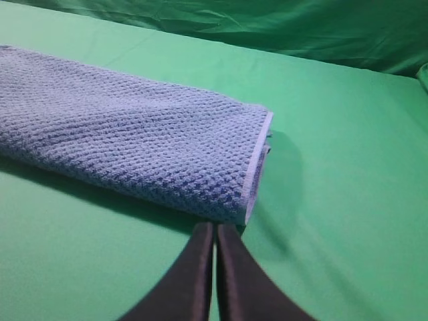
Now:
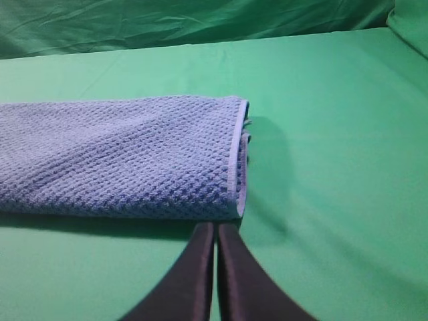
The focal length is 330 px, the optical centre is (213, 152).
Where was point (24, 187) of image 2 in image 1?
[38, 140]
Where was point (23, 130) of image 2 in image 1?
[46, 83]
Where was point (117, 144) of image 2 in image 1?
[139, 122]
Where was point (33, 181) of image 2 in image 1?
[48, 136]
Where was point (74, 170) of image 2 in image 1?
[91, 136]
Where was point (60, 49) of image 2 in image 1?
[94, 12]
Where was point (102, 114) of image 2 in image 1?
[128, 89]
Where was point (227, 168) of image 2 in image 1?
[244, 175]
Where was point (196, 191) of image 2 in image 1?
[209, 189]
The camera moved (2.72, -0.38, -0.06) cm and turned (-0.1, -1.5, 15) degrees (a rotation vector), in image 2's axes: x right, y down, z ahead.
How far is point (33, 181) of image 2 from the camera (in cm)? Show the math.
In image 1: (48, 136)
Lens distortion: small
Without the rotation = (48, 136) rotated by (0.1, 1.5, -15) degrees = (60, 177)
Parallax in x = 60 - 33 = 27 px
Pixels from centre = 60 - 213 = -153 px
Depth = (focal length * move right - pixels from centre * move ahead) / parallax = (330 * 2.72 - (-153) * (-0.06)) / 27 = (897.6 - 9.18) / 27 = 888.42 / 27 = 32.9 cm
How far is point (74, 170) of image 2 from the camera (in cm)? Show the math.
In image 1: (91, 136)
Lens distortion: small
Without the rotation = (91, 136) rotated by (0.1, 1.5, -15) degrees = (101, 166)
Parallax in x = 101 - 74 = 27 px
Pixels from centre = 101 - 213 = -112 px
Depth = (focal length * move right - pixels from centre * move ahead) / parallax = (330 * 2.72 - (-112) * (-0.06)) / 27 = (897.6 - 6.72) / 27 = 890.88 / 27 = 33.0 cm
